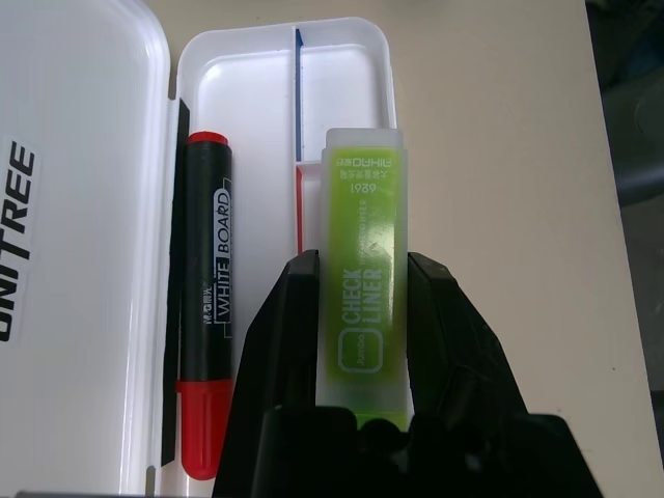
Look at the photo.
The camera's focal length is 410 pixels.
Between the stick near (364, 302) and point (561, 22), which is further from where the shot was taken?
point (561, 22)
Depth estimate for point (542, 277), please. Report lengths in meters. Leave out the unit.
0.150
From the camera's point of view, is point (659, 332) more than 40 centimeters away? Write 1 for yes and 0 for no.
1
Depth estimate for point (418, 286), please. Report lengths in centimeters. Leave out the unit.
10.2
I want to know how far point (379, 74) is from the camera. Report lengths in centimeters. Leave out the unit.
17.1
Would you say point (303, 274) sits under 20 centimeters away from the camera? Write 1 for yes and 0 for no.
1
